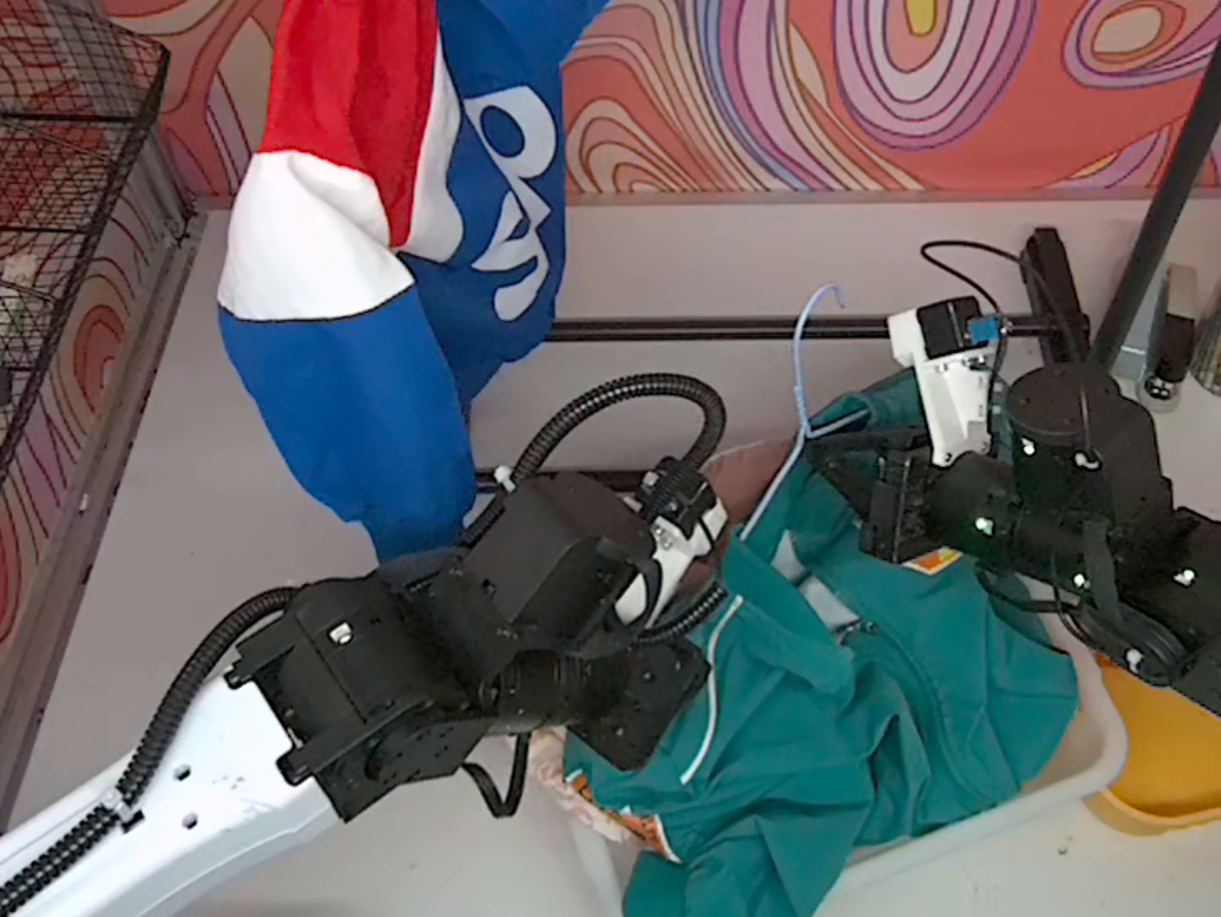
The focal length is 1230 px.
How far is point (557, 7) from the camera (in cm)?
66.4
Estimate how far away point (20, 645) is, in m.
0.985
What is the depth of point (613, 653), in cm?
57.4
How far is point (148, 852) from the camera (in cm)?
43.7
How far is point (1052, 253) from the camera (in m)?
1.152
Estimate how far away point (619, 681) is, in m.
0.617
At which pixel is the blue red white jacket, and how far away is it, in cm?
(373, 270), 57.4 cm
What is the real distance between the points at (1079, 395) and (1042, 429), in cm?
3.0
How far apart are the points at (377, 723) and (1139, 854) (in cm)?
60.1
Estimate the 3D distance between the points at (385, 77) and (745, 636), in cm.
38.5
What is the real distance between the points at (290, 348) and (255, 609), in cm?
13.2
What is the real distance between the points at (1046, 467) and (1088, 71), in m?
0.674
